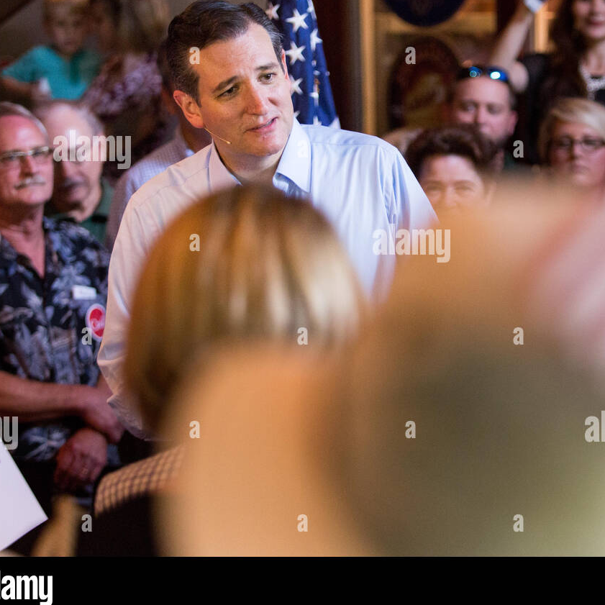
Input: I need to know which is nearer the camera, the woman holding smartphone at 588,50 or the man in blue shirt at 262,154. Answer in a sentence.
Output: Between the man in blue shirt at 262,154 and the woman holding smartphone at 588,50, the nearer to the camera turns out to be the man in blue shirt.
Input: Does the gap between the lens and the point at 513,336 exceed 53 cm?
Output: yep
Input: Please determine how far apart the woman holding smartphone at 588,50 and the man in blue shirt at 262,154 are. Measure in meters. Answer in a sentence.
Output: Going straight from the woman holding smartphone at 588,50 to the man in blue shirt at 262,154 covers 0.792 m.
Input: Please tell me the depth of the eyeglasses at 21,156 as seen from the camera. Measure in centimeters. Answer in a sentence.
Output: From the viewpoint of this photo, the eyeglasses at 21,156 is 276.8 cm away.
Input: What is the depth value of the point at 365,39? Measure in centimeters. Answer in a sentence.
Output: The distance from the camera to the point at 365,39 is 302.2 cm.
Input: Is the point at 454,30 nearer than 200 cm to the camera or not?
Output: nope
